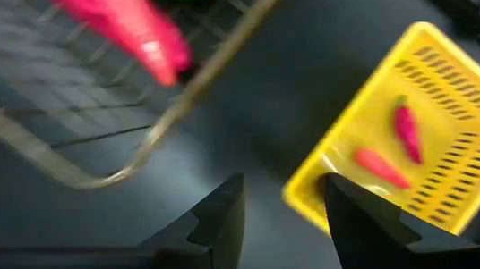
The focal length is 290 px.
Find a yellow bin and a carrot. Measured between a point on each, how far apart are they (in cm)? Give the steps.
Yellow bin: at (479, 126), depth ≈ 23.5 cm
Carrot: at (370, 160), depth ≈ 25.0 cm
Offset in the image plane ≈ 8.9 cm
Depth offset = 25.0 - 23.5 = 1.5 cm
Distance = √(offset in the image plane² + depth offset²) = √(8.9² + 1.5²) = 9.0 cm
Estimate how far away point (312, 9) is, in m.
0.252
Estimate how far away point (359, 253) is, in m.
0.079
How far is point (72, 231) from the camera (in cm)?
24.2
